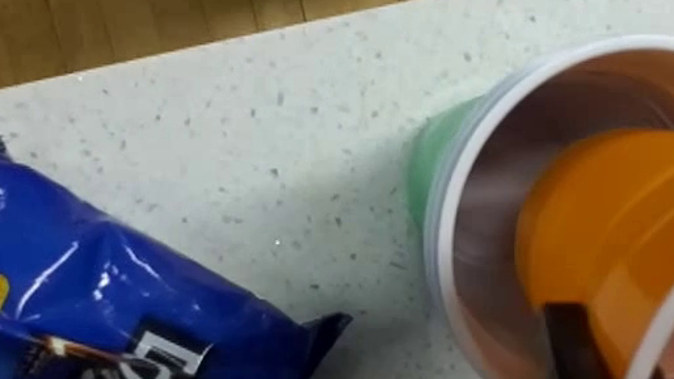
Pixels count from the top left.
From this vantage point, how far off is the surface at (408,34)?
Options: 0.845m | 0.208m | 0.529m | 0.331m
0.331m
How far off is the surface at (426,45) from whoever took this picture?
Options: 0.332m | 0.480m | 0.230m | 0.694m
0.332m
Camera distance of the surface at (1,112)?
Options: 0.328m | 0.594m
0.328m
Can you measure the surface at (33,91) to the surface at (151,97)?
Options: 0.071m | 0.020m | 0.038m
0.038m
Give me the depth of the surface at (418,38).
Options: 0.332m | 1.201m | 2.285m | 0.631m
0.332m
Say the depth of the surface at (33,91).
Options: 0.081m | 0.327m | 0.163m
0.327m
